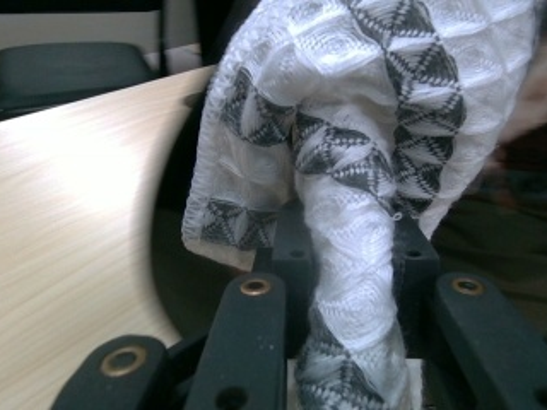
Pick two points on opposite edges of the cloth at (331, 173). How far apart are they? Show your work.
True size ≈ 7.0 cm
Endpoints: (201, 130), (445, 212)
Size in pixels = √((445 − 201)² + (212 − 130)²) = 257 px
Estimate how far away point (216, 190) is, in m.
0.112
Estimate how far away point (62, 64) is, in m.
1.005
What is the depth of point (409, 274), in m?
0.079
